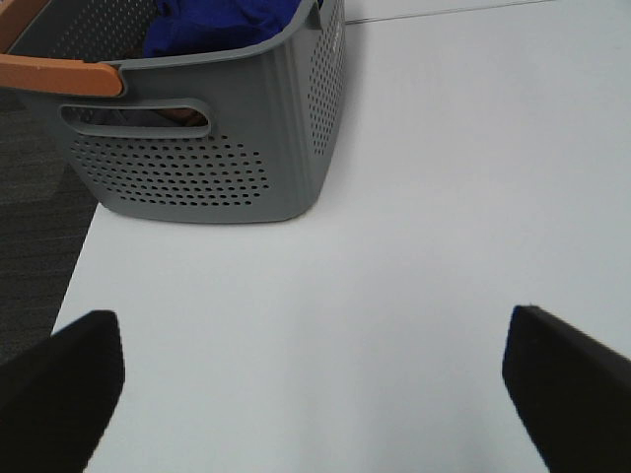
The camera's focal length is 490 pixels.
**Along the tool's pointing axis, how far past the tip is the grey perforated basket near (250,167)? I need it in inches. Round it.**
12 in

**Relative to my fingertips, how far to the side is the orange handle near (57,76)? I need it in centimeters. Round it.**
Left 17 cm

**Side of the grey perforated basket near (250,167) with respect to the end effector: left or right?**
Left

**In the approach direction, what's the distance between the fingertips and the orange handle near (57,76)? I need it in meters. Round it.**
0.25 m

